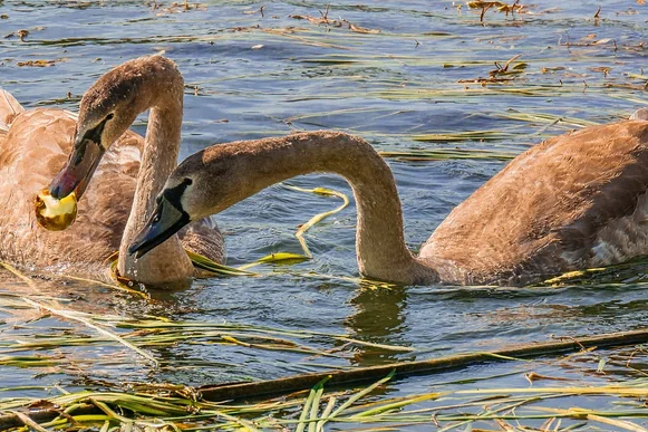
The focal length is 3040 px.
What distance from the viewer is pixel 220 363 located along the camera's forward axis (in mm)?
15566

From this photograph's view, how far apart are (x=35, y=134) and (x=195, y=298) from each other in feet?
11.5

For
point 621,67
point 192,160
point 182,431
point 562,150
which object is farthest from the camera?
point 621,67

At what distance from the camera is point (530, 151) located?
2150 centimetres

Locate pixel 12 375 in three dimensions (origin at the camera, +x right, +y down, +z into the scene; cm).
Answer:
(-151, 77, 1477)

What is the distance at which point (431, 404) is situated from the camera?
1370 cm

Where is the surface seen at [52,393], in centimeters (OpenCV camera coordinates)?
(-127, 83, 1424)

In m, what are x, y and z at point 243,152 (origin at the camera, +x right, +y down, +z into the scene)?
(-0.46, -0.36, 17.42)

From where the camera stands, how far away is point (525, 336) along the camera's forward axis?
16749 mm

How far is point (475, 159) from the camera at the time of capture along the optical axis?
24928mm

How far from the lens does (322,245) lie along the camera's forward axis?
21360 millimetres

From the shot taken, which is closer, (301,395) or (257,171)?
(301,395)

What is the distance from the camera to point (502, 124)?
87.1 feet

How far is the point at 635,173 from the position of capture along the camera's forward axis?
67.1ft

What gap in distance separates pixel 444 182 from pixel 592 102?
11.7 ft

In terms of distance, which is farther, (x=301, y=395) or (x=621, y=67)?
(x=621, y=67)

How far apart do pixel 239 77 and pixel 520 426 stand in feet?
53.5

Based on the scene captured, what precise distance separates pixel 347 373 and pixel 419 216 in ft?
29.2

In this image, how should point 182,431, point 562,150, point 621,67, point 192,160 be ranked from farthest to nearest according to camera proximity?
point 621,67 > point 562,150 > point 192,160 > point 182,431

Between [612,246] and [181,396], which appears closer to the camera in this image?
[181,396]

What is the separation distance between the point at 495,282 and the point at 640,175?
1.82 meters

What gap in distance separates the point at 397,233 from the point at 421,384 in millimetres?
4710

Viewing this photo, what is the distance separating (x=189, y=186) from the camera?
17043 mm
